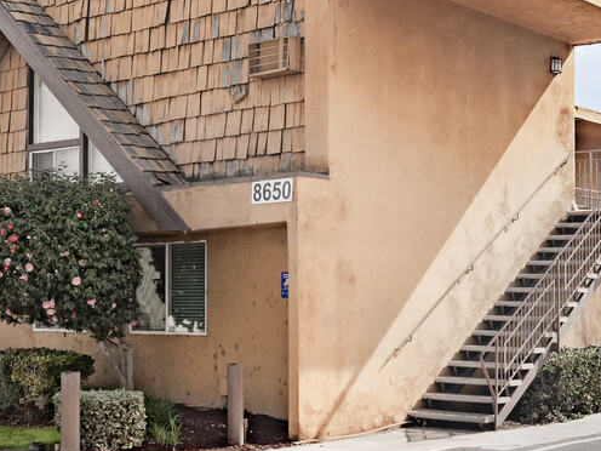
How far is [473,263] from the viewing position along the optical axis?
15482 mm

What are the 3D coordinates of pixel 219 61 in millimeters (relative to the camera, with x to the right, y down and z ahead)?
(-1057, -2167, 14520)

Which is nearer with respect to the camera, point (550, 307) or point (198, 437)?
point (198, 437)

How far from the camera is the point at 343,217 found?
1333 centimetres

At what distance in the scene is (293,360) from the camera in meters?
12.8

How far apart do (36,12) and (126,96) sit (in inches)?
94.1

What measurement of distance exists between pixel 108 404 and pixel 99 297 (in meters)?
1.94

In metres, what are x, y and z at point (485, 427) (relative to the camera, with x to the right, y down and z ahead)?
(2.34, 2.55, 13.85)

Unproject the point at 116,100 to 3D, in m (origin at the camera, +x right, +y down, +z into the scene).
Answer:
(-2.59, -1.79, 15.84)

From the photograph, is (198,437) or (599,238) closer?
(198,437)

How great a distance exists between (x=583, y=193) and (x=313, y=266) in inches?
566

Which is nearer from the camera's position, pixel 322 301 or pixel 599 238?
pixel 322 301

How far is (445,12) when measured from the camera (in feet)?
49.3

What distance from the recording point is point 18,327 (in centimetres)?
1708

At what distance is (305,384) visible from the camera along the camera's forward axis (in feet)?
42.0

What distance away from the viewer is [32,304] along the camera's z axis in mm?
13312

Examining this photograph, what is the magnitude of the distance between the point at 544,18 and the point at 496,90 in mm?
1325

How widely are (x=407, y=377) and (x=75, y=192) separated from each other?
4800 millimetres

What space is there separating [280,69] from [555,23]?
5183mm

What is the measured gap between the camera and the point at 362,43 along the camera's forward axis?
13.6 m

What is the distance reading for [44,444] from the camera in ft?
41.0
